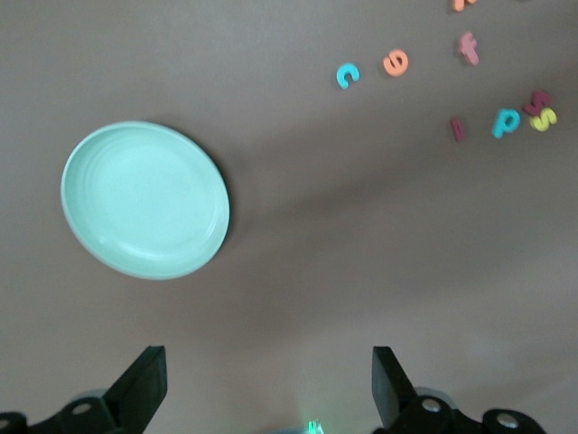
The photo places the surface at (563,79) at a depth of 39.6 cm.
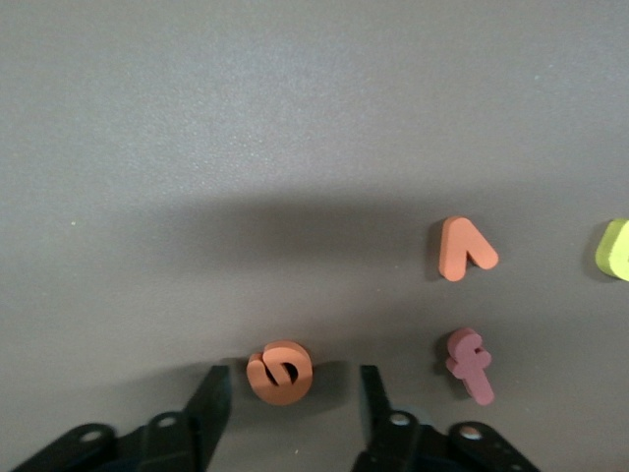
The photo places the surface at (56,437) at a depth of 15.9 cm.
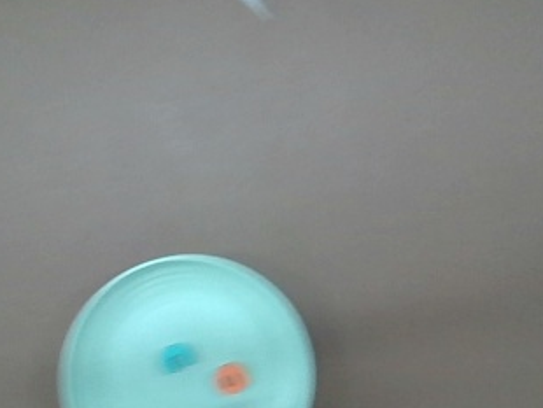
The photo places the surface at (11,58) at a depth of 54.3 cm.
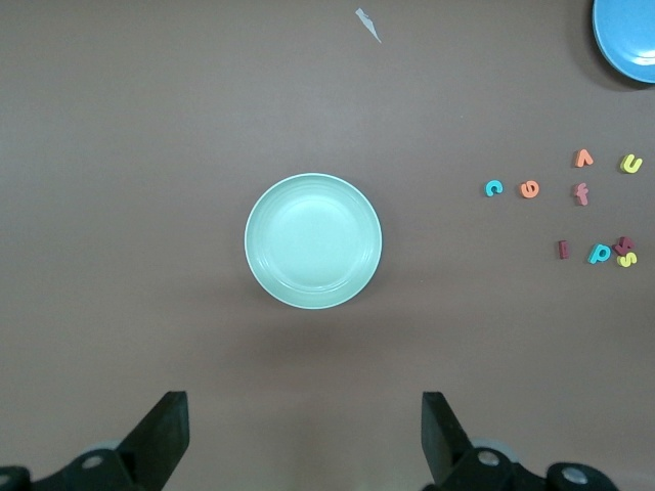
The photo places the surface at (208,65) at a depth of 55.4 cm.
